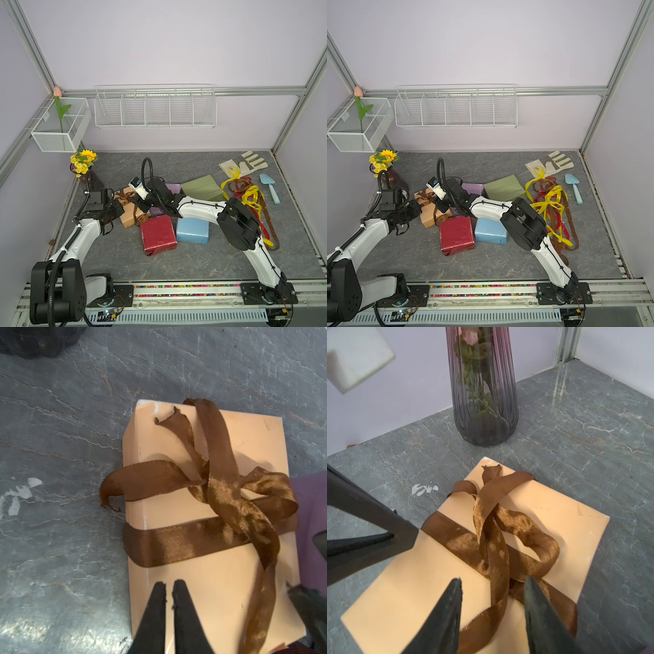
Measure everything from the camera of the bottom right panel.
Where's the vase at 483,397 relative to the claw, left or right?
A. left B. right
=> A
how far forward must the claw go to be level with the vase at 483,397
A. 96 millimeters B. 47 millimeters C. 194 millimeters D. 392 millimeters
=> C
